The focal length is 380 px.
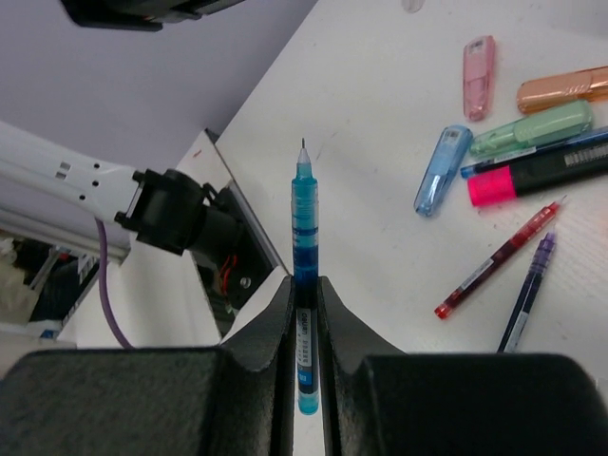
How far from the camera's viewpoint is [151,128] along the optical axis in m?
0.66

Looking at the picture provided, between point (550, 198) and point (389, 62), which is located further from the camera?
point (389, 62)

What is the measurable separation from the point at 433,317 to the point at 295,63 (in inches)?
17.85

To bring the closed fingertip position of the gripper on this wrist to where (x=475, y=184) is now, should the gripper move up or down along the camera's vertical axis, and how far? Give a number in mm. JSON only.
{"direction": "up", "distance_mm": 56}

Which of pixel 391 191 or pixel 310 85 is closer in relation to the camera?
pixel 391 191

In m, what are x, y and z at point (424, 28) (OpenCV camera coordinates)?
(0.126, -0.231, 0.415)

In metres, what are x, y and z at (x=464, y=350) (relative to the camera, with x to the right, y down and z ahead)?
(0.111, 0.085, 0.270)

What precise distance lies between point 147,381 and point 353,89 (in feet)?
1.55

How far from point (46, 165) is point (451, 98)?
15.55 inches

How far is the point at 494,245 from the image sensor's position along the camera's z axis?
282 mm

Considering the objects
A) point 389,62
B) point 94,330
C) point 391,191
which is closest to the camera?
point 391,191

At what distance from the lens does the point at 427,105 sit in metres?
0.37

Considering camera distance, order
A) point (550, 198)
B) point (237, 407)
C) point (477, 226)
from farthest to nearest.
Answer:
point (477, 226)
point (550, 198)
point (237, 407)

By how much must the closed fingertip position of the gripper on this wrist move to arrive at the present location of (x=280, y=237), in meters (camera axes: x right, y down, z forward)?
(-0.036, -0.014, 0.306)

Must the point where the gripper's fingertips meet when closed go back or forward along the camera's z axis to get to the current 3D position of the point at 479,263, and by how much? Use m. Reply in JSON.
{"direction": "forward", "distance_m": 0.136}

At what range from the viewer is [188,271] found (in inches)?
22.14

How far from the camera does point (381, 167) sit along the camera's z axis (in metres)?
0.39

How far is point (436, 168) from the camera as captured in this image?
32.5 centimetres

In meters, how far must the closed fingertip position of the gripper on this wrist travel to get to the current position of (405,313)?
0.19

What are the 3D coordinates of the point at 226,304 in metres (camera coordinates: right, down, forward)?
(-0.107, 0.089, 0.469)

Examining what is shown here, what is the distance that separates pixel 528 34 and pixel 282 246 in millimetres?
319

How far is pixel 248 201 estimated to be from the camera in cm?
52.9

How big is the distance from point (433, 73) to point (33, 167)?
1.325ft

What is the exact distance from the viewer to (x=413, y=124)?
376 millimetres

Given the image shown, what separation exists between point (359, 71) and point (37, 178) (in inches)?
14.67

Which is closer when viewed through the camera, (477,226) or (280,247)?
(477,226)

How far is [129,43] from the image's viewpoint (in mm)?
571
